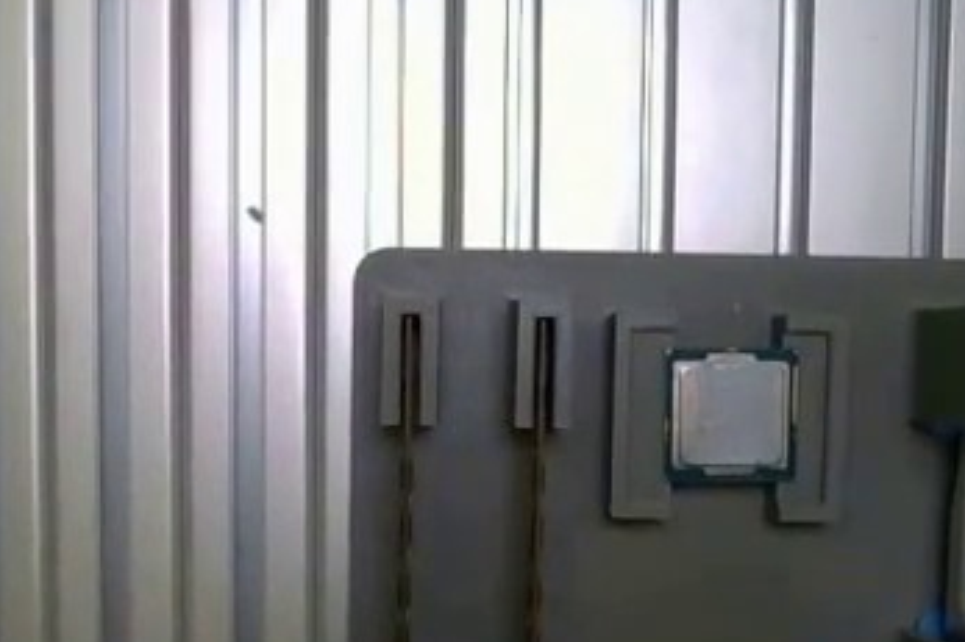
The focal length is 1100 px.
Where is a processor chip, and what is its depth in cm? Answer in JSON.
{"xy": [732, 398], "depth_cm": 30.3}
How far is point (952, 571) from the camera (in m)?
0.307
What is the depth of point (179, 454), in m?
0.325
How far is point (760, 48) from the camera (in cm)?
31.5
